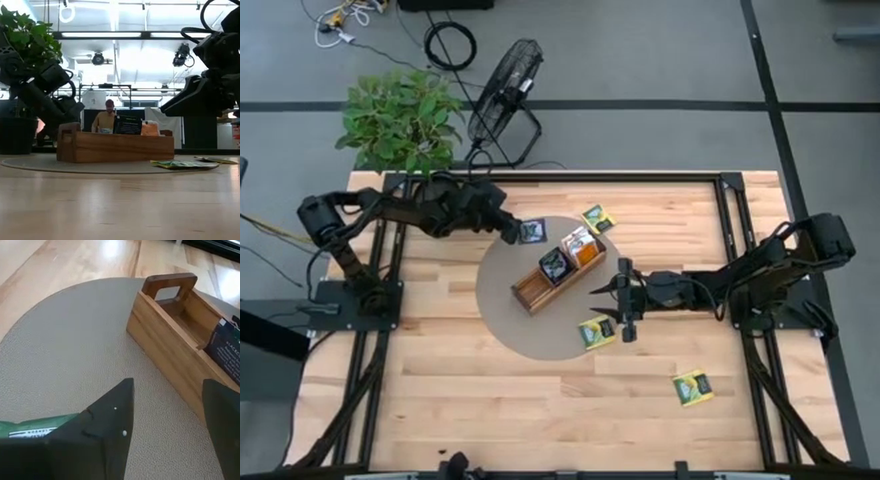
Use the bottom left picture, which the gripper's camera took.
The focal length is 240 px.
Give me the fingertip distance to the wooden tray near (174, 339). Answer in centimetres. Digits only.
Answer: 10.3
